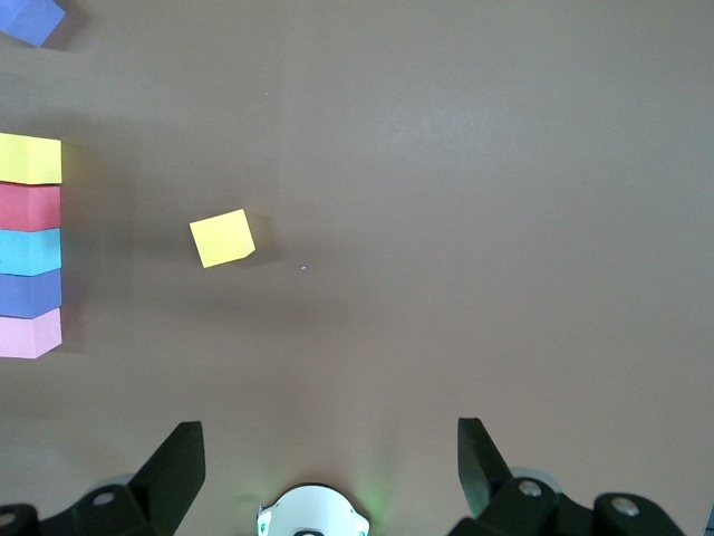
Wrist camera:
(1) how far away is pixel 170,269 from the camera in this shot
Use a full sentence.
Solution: The distance from the camera to pixel 170,269 is 0.646 metres.
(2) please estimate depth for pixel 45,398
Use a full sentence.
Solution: The distance from the camera to pixel 45,398 is 0.694 metres.
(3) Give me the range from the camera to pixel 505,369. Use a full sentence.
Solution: Pixel 505,369 sits 0.680 metres from the camera.
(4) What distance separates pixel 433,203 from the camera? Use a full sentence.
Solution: Pixel 433,203 is at a depth of 0.624 metres.
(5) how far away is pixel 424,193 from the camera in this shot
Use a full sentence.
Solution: In camera coordinates, pixel 424,193 has a depth of 0.621 metres.
